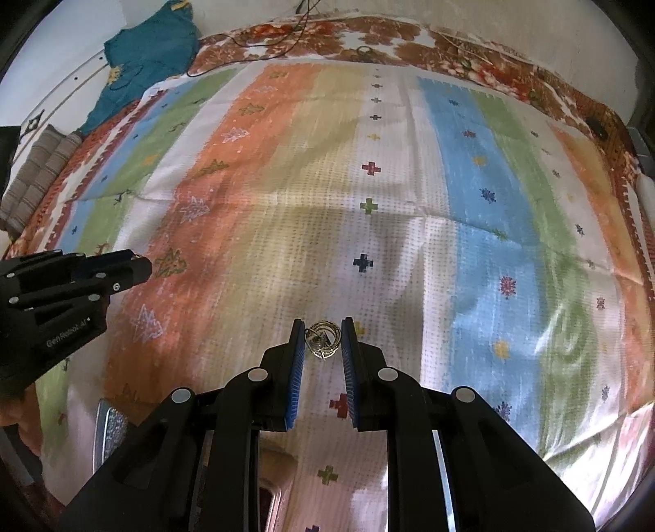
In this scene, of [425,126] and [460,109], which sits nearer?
[425,126]

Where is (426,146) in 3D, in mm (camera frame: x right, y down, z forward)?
(125, -153, 273)

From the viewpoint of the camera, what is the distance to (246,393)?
66mm

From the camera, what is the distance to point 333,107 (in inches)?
12.50

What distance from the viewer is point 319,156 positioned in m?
0.27

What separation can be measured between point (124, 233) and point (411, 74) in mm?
578

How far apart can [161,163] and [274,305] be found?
0.29 metres

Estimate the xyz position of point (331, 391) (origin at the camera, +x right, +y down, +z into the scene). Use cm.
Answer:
(0.4, 9.0, 16.9)

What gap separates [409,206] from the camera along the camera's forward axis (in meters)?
0.23

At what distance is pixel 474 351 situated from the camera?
174 millimetres

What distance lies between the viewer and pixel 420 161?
26.0 cm

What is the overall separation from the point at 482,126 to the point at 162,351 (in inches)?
20.52

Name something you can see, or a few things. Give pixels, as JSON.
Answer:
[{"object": "glittery tray", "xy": [109, 430]}]

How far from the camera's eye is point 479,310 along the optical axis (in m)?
0.19

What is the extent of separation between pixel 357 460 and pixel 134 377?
209 millimetres

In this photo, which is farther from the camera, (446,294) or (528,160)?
(528,160)

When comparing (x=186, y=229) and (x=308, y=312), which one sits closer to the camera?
(x=308, y=312)

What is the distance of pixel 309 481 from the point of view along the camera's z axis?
0.14 metres
